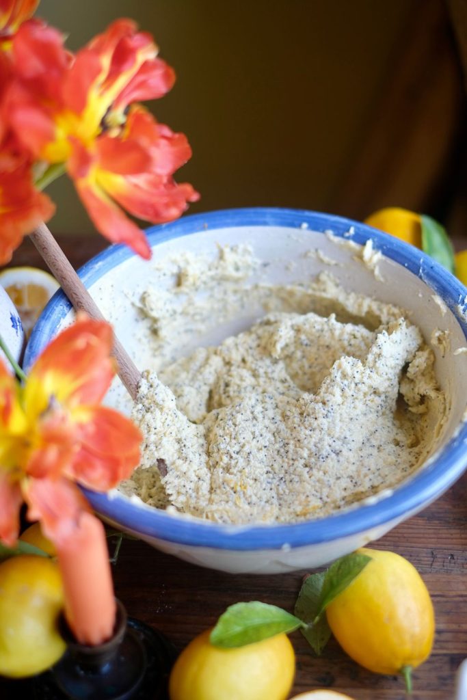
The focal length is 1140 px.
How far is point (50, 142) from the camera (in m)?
0.553
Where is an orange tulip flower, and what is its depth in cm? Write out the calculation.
Location: (100, 124)
Edges: (37, 22), (159, 221)
Span in the image = √((159 - 37)² + (221 - 22)²) = 233 px
True span ≈ 11.7 cm
Distance = focal length · true span / span in the image = 1140 · 11.7 / 233 = 57.2 cm
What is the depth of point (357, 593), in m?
0.653
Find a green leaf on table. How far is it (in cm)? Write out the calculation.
Location: (324, 596)
Edges: (303, 636), (353, 552)
Span in the image = √((353 - 303)² + (636 - 552)²) = 98 px
True span ≈ 5.7 cm
Distance = focal length · true span / span in the image = 1140 · 5.7 / 98 = 66.3 cm
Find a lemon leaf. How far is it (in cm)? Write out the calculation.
Location: (251, 624)
Edges: (210, 632), (301, 620)
Span in the image = √((301 - 210)² + (632 - 620)²) = 92 px
True span ≈ 5.1 cm
Distance = focal length · true span / span in the image = 1140 · 5.1 / 92 = 63.2 cm
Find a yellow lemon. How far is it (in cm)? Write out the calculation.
Location: (385, 616)
Edges: (378, 550), (389, 673)
Span in the image = √((389 - 378)² + (673 - 550)²) = 123 px
True span ≈ 7.0 cm
Distance = focal length · true span / span in the image = 1140 · 7.0 / 123 = 64.9 cm
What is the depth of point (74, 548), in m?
0.553
